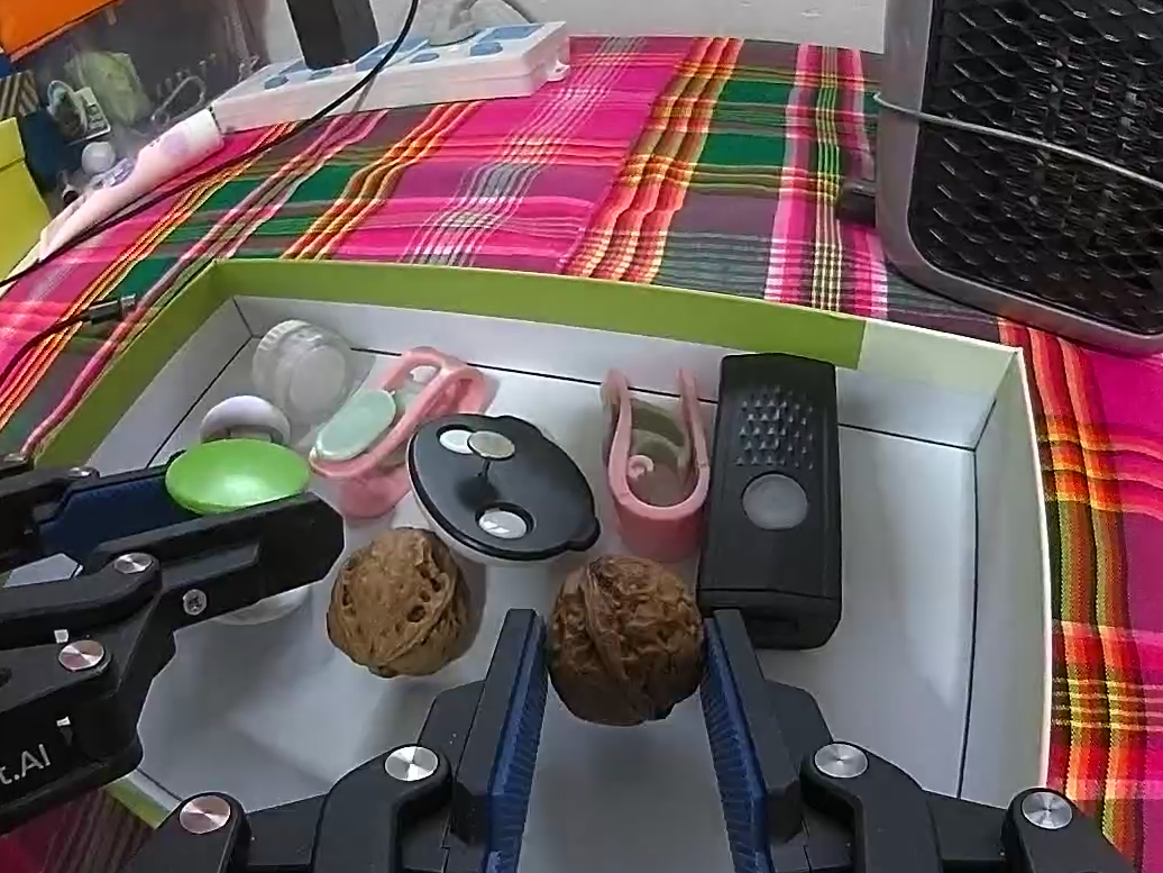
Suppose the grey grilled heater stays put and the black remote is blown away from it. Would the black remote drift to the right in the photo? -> No.
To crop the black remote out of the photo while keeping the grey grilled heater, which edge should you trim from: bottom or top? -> Bottom.
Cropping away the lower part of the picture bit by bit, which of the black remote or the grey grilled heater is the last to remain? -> The grey grilled heater.
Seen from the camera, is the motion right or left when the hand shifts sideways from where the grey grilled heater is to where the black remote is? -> Left.
